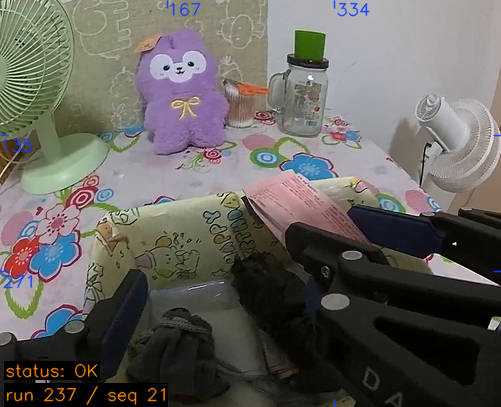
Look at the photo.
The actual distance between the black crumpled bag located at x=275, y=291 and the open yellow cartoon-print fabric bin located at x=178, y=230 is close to 7.7 cm.
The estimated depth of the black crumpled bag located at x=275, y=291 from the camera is 17.1 cm.
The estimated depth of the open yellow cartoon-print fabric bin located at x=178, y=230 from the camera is 17.5 cm.
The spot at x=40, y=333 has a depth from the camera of 17.0 cm.
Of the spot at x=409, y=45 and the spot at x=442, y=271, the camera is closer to the spot at x=442, y=271.
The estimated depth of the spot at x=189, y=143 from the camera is 41.3 cm.
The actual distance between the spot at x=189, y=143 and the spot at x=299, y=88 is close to 20.4 cm.
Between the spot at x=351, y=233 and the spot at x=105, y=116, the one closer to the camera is the spot at x=351, y=233.
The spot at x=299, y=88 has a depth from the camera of 41.1 cm.
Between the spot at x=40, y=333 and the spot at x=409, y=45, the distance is 92.1 cm.
